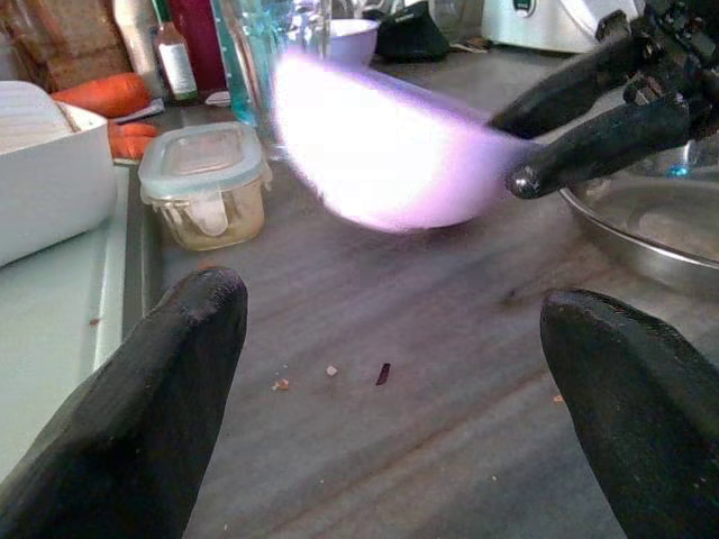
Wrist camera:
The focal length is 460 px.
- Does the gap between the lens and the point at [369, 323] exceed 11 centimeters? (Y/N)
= Y
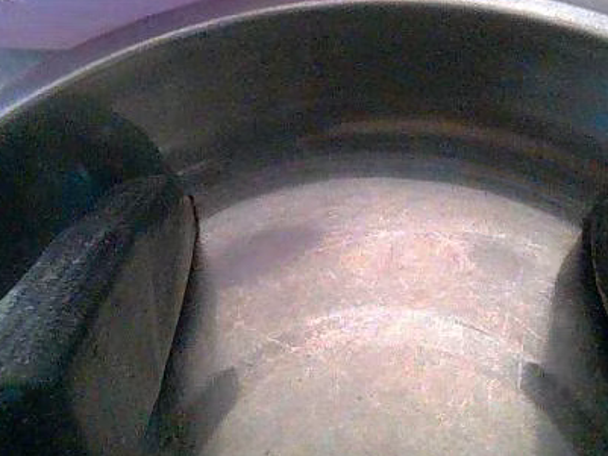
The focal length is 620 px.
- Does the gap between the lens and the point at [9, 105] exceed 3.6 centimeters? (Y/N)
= Y
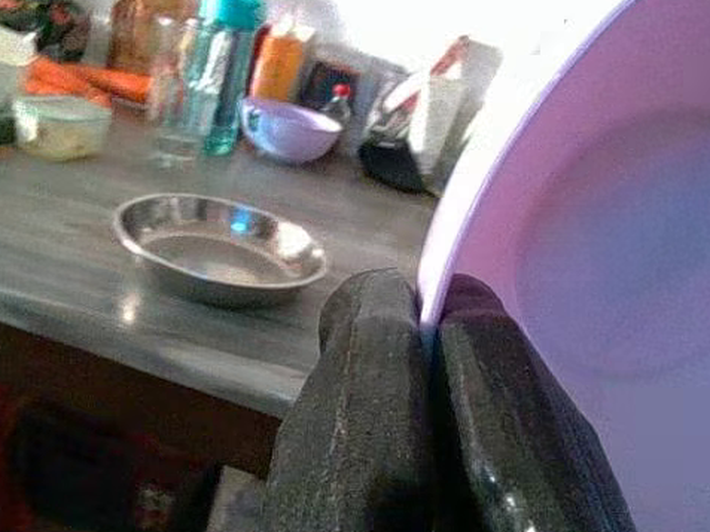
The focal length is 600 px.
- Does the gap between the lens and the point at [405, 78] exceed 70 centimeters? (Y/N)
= Y
